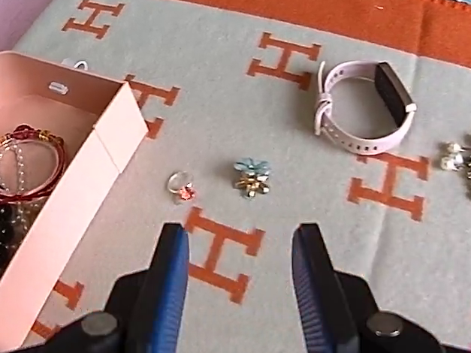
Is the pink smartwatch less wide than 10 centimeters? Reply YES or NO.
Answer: YES
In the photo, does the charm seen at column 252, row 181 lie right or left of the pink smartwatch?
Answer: left
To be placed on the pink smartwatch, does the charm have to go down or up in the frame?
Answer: up
